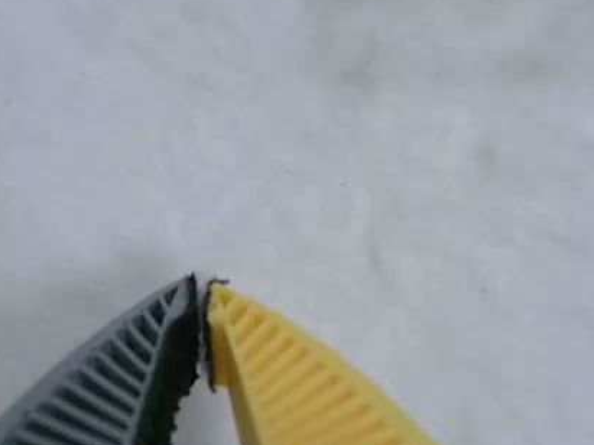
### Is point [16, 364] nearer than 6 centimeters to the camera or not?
no

